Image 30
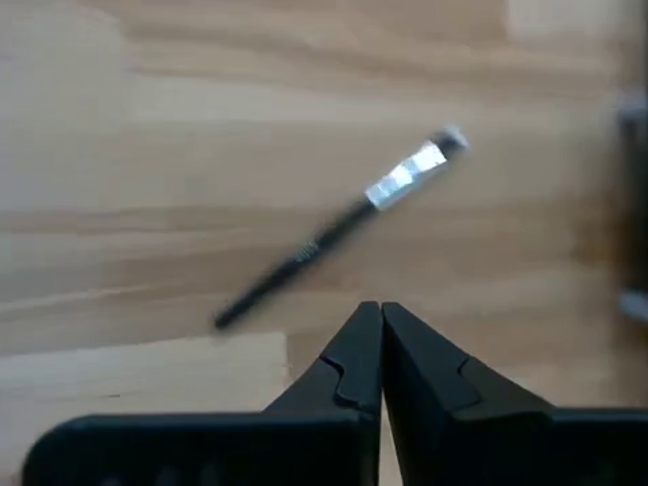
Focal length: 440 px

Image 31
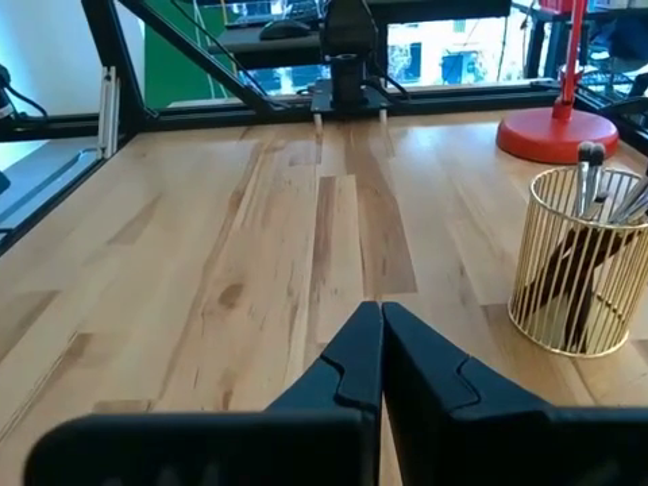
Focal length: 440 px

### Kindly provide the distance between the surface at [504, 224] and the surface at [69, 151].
The distance of the surface at [504, 224] from the surface at [69, 151] is about 63.9 centimetres.

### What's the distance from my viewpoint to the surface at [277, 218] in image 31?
The depth at the surface at [277, 218] in image 31 is 46.4 centimetres.

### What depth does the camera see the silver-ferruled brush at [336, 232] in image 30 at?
The camera's distance to the silver-ferruled brush at [336, 232] in image 30 comes out to 19.7 centimetres.

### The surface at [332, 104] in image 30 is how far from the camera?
The surface at [332, 104] in image 30 appears at a camera distance of 19.7 centimetres.

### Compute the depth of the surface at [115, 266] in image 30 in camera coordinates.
The range from the camera to the surface at [115, 266] in image 30 is 17.7 centimetres.

